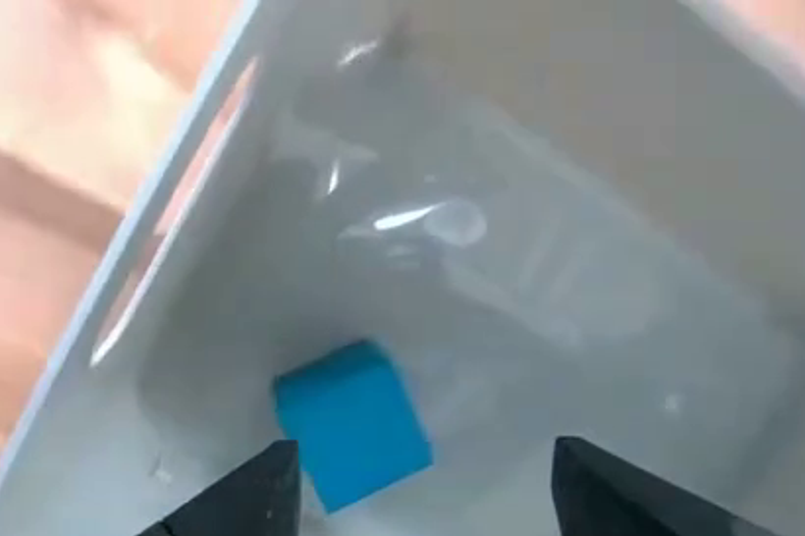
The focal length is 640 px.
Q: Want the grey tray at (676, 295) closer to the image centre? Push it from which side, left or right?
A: right
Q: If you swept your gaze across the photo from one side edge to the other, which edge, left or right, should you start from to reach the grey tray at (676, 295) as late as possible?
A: left
